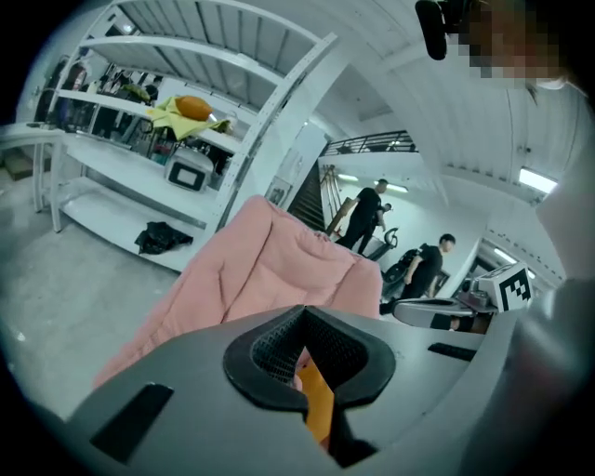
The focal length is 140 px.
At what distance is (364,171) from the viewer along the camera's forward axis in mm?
4025

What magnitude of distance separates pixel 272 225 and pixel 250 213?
0.312 feet

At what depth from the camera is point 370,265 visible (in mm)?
566

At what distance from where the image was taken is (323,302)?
1.683 feet

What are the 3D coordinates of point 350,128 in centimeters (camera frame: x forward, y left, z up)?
(376.7, -159.2, 352.2)

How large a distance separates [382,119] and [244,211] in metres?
4.493

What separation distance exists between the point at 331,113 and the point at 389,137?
1.891 meters

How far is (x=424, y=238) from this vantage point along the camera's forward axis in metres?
2.568

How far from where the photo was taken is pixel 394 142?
287.3cm

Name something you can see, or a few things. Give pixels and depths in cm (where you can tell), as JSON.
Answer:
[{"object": "chair", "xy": [270, 270], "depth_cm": 49.7}, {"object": "cushion", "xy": [320, 409]}]

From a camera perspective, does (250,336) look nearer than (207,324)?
Yes

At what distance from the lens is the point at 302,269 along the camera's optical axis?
1.663ft

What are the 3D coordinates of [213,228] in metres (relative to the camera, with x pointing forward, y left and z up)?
(0.708, 0.488, 0.048)

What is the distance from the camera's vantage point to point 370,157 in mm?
3314

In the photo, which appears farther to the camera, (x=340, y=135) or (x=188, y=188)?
(x=340, y=135)

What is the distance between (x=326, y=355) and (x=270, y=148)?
1.229 meters

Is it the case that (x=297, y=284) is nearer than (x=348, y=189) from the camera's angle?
Yes

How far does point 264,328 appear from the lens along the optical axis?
68 mm
